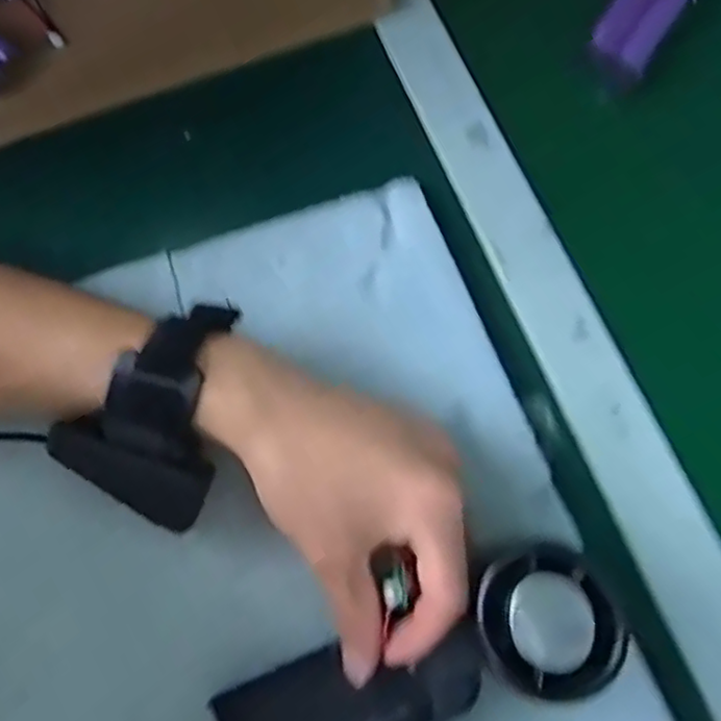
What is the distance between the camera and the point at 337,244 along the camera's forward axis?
35.6cm

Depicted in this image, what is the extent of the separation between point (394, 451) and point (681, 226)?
0.775 meters

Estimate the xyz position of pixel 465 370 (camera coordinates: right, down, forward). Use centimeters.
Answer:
(5.2, 0.3, 35.6)

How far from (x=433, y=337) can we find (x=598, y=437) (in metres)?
0.103

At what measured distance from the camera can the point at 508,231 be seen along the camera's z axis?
38.3 centimetres

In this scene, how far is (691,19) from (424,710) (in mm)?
876

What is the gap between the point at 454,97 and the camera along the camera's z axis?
15.52 inches

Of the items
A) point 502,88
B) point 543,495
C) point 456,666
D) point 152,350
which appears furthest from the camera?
point 502,88

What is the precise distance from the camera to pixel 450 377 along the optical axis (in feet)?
1.158

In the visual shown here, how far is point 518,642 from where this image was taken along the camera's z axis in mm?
275

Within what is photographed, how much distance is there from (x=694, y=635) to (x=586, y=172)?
2.339ft

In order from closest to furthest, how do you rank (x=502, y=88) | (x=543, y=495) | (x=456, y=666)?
(x=456, y=666), (x=543, y=495), (x=502, y=88)

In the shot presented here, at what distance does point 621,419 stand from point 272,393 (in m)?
0.197

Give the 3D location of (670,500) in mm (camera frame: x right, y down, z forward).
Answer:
(153, 67, 371)

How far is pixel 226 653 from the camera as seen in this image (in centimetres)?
30.8

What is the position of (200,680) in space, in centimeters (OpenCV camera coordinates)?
(-6.8, 13.1, 30.4)

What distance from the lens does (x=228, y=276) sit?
0.346 meters

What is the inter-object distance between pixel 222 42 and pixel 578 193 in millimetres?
694

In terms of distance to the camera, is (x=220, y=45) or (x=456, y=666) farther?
(x=220, y=45)

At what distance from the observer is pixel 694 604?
36.9 centimetres

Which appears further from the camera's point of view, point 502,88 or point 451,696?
point 502,88

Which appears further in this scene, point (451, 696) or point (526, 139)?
point (526, 139)

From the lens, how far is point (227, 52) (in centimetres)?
37.7
